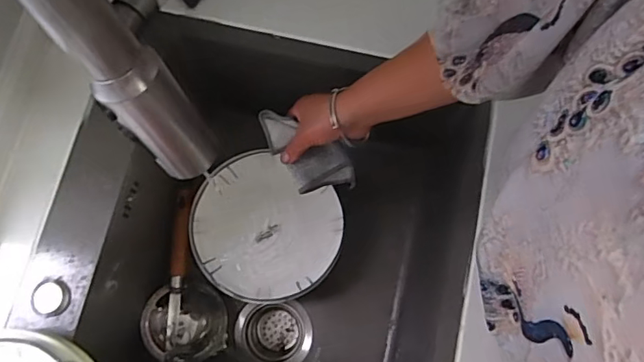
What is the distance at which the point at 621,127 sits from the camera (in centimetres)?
25.3

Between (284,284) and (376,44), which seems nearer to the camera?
(376,44)

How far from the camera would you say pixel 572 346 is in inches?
11.11

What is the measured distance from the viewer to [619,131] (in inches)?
10.02

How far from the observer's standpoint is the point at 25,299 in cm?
52.8

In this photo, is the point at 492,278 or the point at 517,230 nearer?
the point at 517,230

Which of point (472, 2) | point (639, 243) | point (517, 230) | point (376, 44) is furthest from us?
point (376, 44)

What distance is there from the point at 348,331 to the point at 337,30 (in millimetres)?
409

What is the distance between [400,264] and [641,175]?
0.52 metres

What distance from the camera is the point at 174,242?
0.72 meters

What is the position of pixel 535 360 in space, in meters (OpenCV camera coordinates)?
(0.145, 0.122, 0.353)

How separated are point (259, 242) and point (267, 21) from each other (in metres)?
0.29

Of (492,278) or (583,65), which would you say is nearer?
(583,65)

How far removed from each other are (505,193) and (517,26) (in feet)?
0.46

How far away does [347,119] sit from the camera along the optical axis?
1.781 feet

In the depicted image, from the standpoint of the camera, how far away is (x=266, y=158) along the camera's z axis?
750 millimetres

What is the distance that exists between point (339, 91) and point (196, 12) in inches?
8.01

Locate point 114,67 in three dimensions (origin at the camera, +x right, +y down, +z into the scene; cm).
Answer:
(-9.1, -5.0, 22.8)

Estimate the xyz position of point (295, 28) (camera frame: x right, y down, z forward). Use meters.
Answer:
(-0.031, -0.178, 0.604)

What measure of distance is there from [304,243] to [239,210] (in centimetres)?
10.4

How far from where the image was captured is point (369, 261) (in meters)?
0.76

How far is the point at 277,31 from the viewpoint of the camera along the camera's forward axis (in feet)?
1.98

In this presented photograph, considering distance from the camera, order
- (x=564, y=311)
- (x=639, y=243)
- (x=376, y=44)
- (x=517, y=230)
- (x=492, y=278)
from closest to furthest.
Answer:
1. (x=639, y=243)
2. (x=564, y=311)
3. (x=517, y=230)
4. (x=492, y=278)
5. (x=376, y=44)
